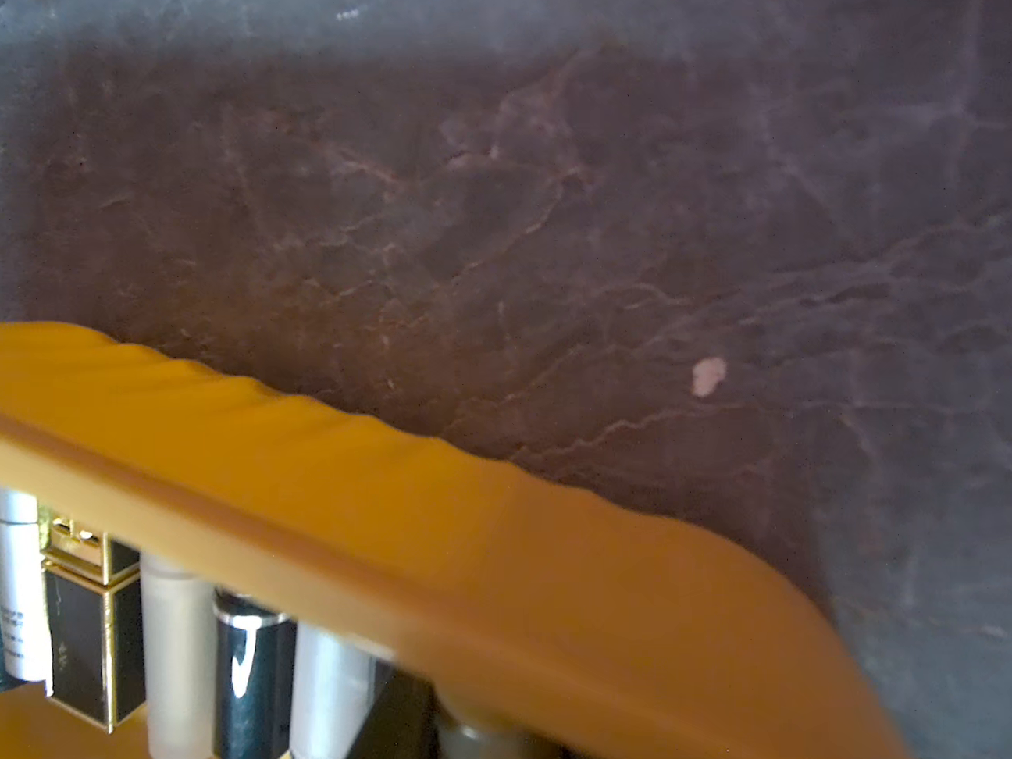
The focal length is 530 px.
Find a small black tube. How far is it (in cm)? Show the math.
Position in the image: (257, 634)
Edge pixels: (216, 683), (291, 683)
Apparent span = 291 - 216 = 75 px
Real span ~ 1.7 cm
Depth = focal length * real span / apparent span = 530 * 1.7 / 75 = 12.0 cm
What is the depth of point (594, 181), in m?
0.099
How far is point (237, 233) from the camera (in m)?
0.125
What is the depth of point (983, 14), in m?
0.079
